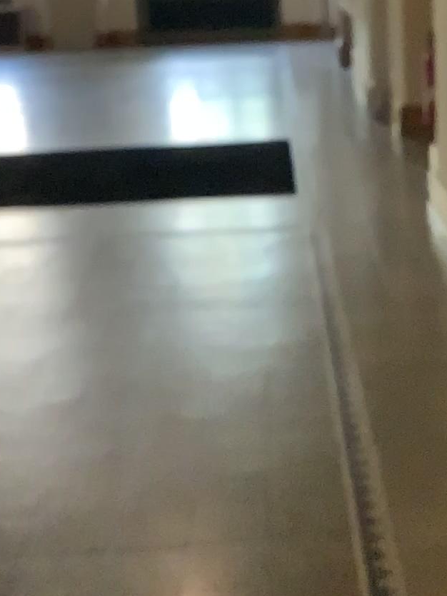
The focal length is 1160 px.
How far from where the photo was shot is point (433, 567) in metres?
2.70

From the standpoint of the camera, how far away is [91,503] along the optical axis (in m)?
3.15

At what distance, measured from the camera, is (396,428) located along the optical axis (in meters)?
3.45

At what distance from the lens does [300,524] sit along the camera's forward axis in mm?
2943

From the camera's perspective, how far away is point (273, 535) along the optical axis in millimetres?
2905

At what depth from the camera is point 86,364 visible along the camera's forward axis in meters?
4.15

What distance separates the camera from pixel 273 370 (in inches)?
157
